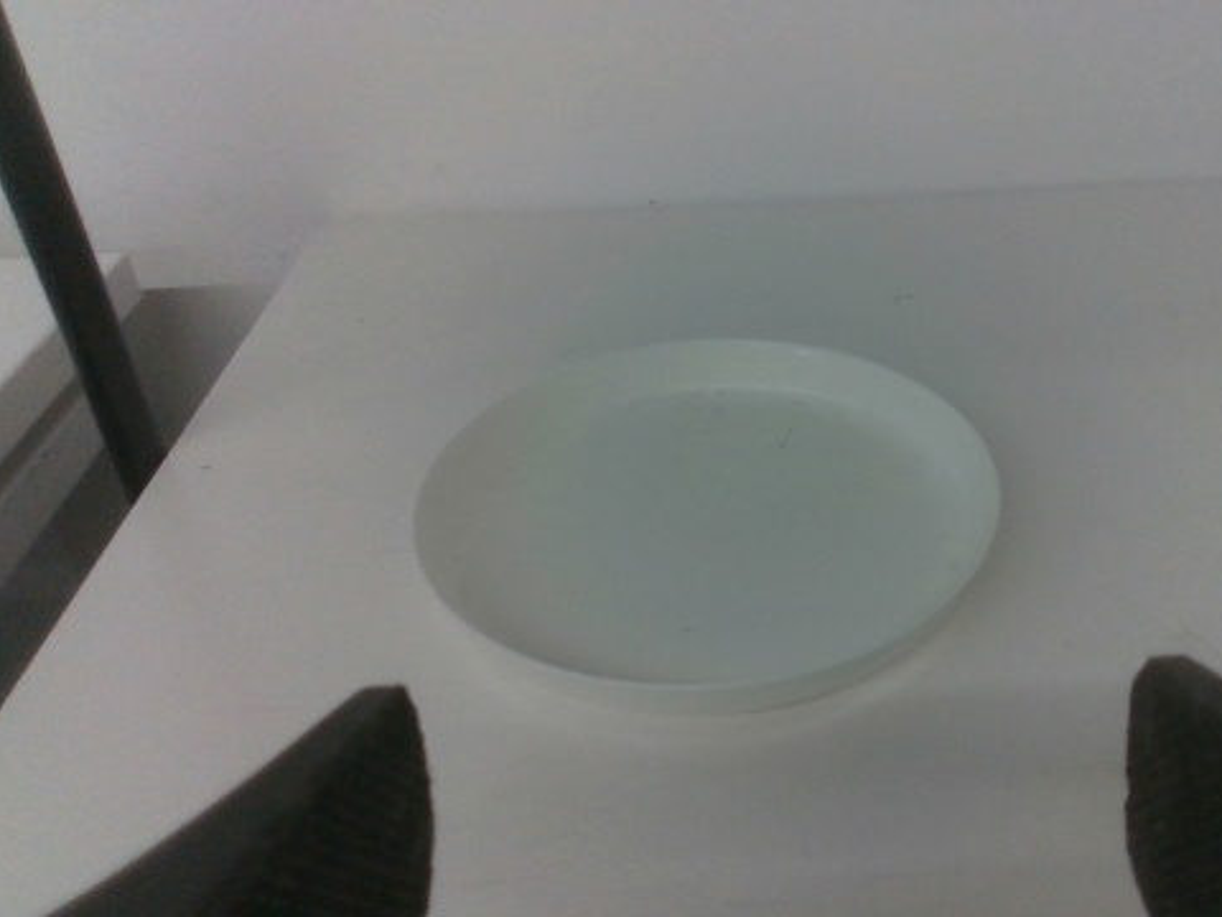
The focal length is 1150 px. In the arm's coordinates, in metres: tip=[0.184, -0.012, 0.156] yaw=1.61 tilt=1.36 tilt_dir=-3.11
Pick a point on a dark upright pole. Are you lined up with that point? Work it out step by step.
Dark upright pole: at (52, 243)
Where the gripper would land, going straight down: below the image
Error right in the image ≈ -0.228 m
Error up in the image ≈ 0.273 m
Image right, in the arm's axes = (cos(yaw), sin(yaw)) = (cos(1.61), sin(1.61)) = (-0.039, 0.999)
Image up, in the arm's axes = (-sin(yaw), cos(yaw)) = (-0.999, -0.039)
Move = error right · image right + error up · image up = -0.228 · (-0.039, 0.999) + 0.273 · (-0.999, -0.039) = (-0.264, -0.238) m
New position = tip + move = (0.184, -0.012) + (-0.264, -0.238) = (-0.080, -0.250) m
Length of the move = √((-0.264)² + (-0.238)²) = 0.355 m
Lined up (within 0.02 m)? 0.355 ≥ 0.02, so no
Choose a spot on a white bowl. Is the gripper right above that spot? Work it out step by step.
White bowl: at (709, 518)
Where the gripper would land, going straight down: below the image
Error right in the image ≈ -0.015 m
Error up in the image ≈ 0.232 m
Image right, in the arm's axes = (cos(yaw), sin(yaw)) = (cos(1.61), sin(1.61)) = (-0.039, 0.999)
Image up, in the arm's axes = (-sin(yaw), cos(yaw)) = (-0.999, -0.039)
Move = error right · image right + error up · image up = -0.015 · (-0.039, 0.999) + 0.232 · (-0.999, -0.039) = (-0.231, -0.024) m
New position = tip + move = (0.184, -0.012) + (-0.231, -0.024) = (-0.047, -0.036) m
Length of the move = √((-0.231)² + (-0.024)²) = 0.232 m
Lined up (within 0.02 m)? 0.232 ≥ 0.02, so no
